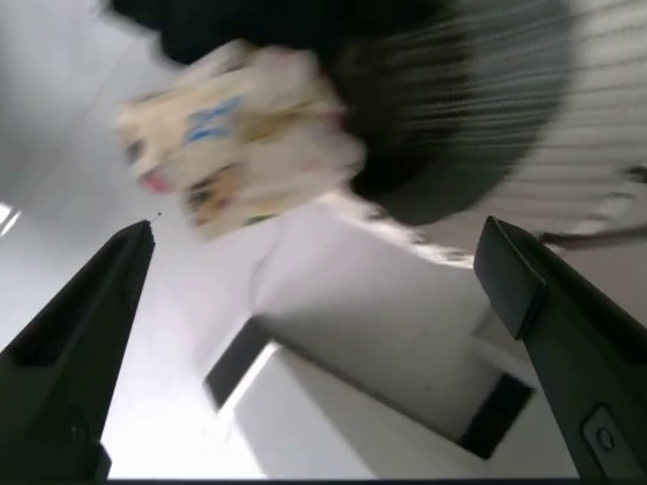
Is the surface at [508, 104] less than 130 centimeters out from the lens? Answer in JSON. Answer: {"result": true}
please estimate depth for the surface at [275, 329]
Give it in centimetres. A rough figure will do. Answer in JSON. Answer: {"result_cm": 82}
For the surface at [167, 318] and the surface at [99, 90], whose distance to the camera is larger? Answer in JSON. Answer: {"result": "surface at [167, 318]"}
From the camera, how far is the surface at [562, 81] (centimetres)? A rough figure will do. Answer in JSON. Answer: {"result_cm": 59}
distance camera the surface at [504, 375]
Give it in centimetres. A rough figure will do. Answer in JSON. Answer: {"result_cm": 120}
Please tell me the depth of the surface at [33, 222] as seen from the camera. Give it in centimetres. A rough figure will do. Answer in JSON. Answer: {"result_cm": 57}
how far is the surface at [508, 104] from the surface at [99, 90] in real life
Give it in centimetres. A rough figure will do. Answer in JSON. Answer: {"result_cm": 57}
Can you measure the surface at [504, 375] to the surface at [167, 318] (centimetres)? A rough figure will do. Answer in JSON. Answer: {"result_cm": 92}
